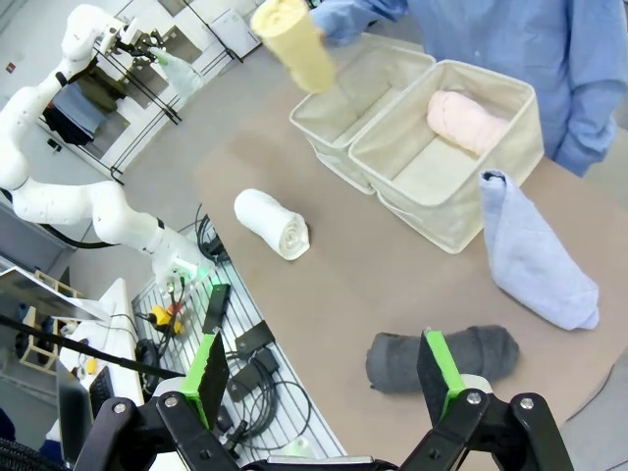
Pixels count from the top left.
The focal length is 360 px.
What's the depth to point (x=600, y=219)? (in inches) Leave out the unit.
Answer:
17.4
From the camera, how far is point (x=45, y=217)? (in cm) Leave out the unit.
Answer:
75.0
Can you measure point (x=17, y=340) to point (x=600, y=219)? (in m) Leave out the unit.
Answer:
4.144
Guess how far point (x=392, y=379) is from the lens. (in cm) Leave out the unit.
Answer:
45.1
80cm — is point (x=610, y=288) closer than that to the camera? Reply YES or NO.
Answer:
YES.
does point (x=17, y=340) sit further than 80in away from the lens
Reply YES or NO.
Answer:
YES.
